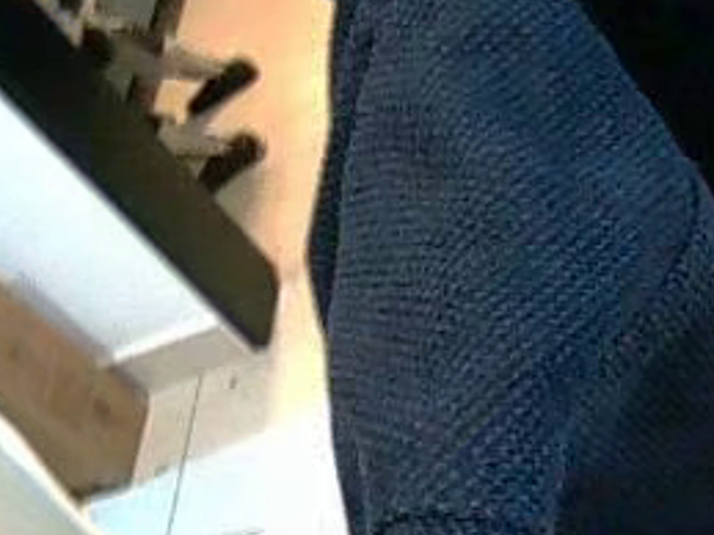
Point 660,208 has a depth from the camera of 10.0 centimetres.
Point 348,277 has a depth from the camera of 9.8 centimetres.
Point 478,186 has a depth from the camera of 9.5 centimetres.
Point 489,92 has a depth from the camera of 9.9 centimetres.
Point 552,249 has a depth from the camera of 9.1 centimetres.
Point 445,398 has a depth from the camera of 8.4 centimetres.
